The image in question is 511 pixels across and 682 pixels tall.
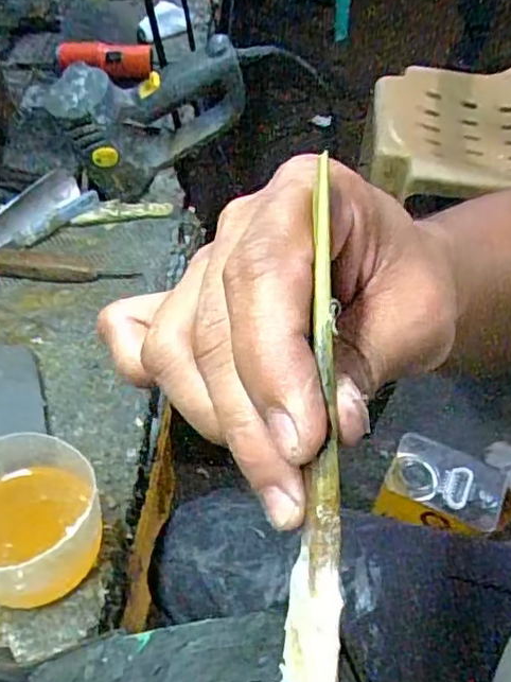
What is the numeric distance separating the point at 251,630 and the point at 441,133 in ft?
3.796

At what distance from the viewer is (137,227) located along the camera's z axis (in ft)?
2.153

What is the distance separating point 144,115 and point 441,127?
0.715 metres

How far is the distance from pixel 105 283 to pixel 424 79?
0.888 meters

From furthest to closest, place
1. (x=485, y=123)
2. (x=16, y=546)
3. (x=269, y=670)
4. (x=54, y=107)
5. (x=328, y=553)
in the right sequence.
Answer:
(x=485, y=123) → (x=54, y=107) → (x=16, y=546) → (x=269, y=670) → (x=328, y=553)

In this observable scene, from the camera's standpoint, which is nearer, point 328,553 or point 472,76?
point 328,553

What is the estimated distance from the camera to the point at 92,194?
26.55 inches

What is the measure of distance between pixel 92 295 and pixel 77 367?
86mm

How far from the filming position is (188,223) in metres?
0.700

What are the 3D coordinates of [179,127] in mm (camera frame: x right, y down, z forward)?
(-84, -236, 705)

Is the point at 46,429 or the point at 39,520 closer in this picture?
the point at 39,520

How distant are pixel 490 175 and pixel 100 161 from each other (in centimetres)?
74.0

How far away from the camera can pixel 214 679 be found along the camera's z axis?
0.173 meters

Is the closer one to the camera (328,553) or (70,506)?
(328,553)

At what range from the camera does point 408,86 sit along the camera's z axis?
1230 mm

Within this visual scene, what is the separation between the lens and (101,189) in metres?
0.704

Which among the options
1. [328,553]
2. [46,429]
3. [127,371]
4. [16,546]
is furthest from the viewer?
[46,429]

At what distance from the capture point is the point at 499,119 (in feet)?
3.934

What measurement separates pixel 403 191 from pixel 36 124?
64.3cm

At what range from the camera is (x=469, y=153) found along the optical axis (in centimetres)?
115.3

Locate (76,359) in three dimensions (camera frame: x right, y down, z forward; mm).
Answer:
(-156, 16, 553)

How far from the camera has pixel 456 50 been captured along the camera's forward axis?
1.152 metres

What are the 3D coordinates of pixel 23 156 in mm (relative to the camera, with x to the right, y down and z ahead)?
(-254, -202, 697)
